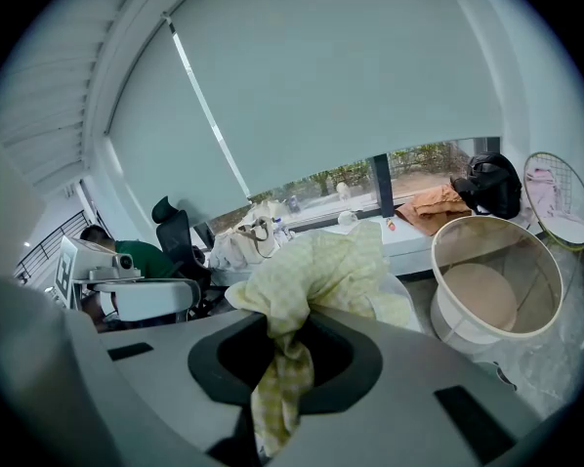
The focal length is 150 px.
Find the distance between the spot at 423,277 and the camera. Answer: 73.7 cm
Find the distance between the checked cloth at 314,272 and the camera. Answer: 10.3 cm
Find the distance between the spot at 357,118 and the camera. Answer: 57.0 cm
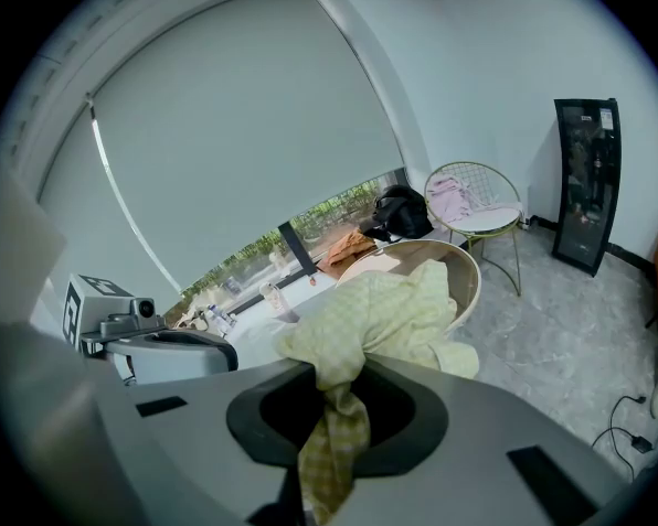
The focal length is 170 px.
Find the distance between the spot at 231,240 and the camera. Answer: 91.0 cm
Find the distance between the yellow checked cloth at 386,306 and the camera. Answer: 10.5 cm
Find the distance between the spot at 391,182 and the camera. Answer: 124.3 cm
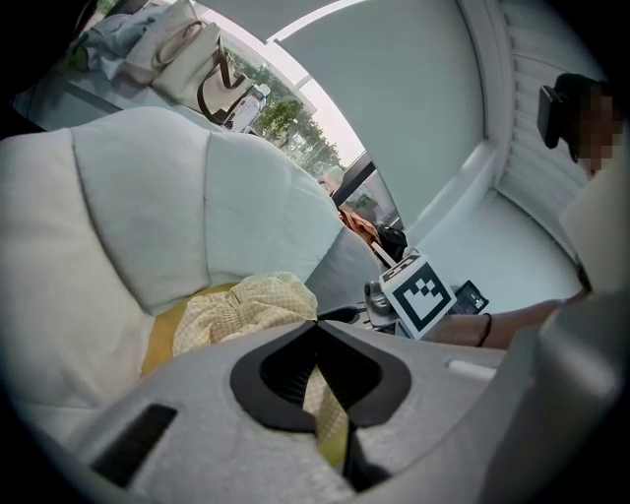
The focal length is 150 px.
Find the distance between the spot at 346,208 and the camera. Answer: 130.7 cm
Find the distance between the spot at 427,250 and the camera. Answer: 149.2 cm
Find the distance between the spot at 199,330 and the camera. Answer: 12.2 cm
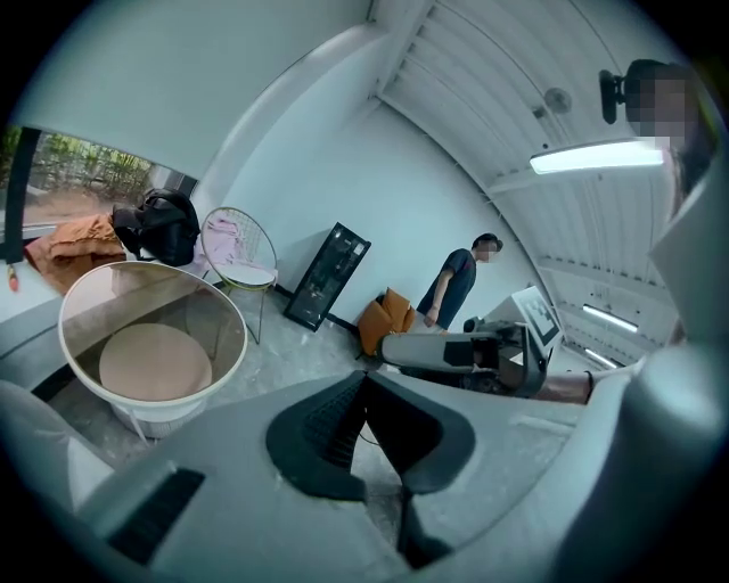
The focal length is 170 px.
Find the distance between the spot at 367,269 and the camera. Answer: 209.8 cm
Find the distance between the walls at 341,172 and the camera. Answer: 174.6 cm
Find the distance between the spot at 437,145 and the camera. Answer: 186.1 cm
